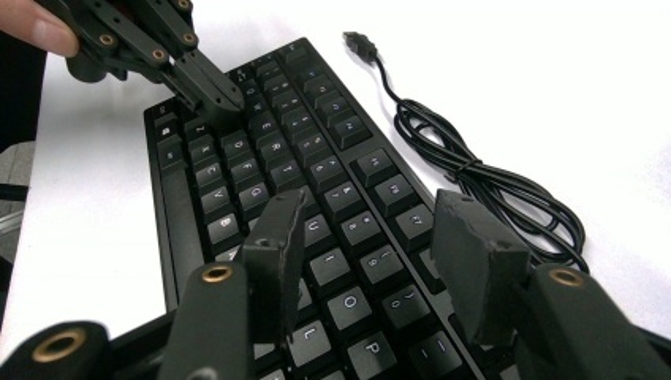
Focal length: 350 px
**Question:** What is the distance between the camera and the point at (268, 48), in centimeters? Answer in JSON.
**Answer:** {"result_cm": 29}

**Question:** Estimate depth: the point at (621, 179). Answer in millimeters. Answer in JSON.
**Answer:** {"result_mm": 163}

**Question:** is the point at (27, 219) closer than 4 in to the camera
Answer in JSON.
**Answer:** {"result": false}

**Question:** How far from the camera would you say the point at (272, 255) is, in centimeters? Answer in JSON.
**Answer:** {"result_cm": 7}

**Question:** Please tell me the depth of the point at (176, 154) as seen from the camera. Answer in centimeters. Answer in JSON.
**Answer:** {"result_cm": 20}

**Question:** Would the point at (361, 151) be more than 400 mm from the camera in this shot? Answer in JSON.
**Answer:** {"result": false}

